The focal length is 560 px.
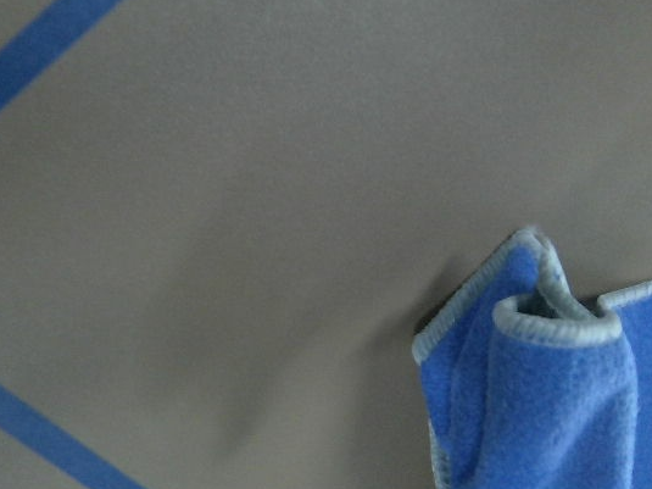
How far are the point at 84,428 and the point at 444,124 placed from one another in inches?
5.55

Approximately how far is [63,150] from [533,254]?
0.468ft

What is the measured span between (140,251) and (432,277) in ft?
0.304

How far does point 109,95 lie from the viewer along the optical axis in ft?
0.475

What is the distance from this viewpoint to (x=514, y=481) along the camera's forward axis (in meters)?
0.159

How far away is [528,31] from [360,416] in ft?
0.444

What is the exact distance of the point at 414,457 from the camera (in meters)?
0.202

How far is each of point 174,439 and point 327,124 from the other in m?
0.106

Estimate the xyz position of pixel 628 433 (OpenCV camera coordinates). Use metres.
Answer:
(0.084, 0.053, 0.158)

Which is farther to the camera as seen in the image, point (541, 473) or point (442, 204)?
point (442, 204)

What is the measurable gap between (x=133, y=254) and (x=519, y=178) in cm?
12.5

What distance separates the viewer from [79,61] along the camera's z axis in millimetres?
141

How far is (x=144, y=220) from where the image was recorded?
154mm

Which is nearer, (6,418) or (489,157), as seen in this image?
(6,418)

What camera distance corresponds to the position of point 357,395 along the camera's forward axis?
0.188 m

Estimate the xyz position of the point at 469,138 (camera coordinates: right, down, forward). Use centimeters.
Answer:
(4.5, -3.3, 18.0)

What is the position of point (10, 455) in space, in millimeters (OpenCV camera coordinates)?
(-90, 60, 156)

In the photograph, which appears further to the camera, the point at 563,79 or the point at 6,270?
the point at 563,79

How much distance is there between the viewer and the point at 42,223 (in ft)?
0.479

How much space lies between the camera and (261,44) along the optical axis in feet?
0.506

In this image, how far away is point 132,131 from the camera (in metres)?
0.148
